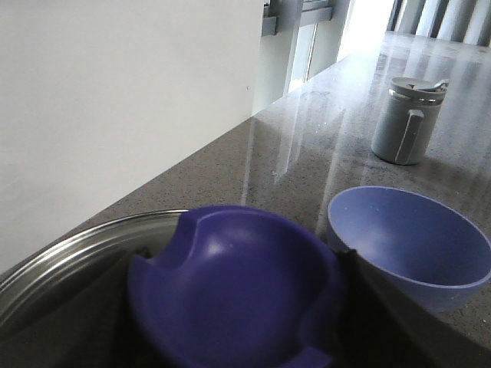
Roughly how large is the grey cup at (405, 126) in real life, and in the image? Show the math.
Actual size: about 13.8 cm
Edge pixels: (394, 162), (420, 80)
Apparent size = sqrt((420 - 394)^2 + (162 - 80)^2) = 86 px
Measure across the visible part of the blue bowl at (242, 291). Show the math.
Actual size: about 5.3 cm
Edge pixels: (129, 287), (344, 287)
Apparent size = 344 - 129 = 215 px
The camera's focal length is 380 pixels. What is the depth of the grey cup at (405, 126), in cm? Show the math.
Distance = focal length * actual size / apparent size = 380 * 13.8 / 86 = 61.0 cm
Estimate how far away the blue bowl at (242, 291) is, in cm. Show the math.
Distance = focal length * actual size / apparent size = 380 * 5.3 / 215 = 9.4 cm
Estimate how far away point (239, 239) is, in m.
0.114
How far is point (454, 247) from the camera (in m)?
0.362
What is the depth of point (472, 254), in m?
0.341
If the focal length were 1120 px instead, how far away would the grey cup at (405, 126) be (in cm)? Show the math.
Distance = focal length * actual size / apparent size = 1120 * 13.8 / 86 = 179.7 cm
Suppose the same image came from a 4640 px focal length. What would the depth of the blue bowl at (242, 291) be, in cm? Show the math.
Distance = focal length * actual size / apparent size = 4640 * 5.3 / 215 = 114.4 cm
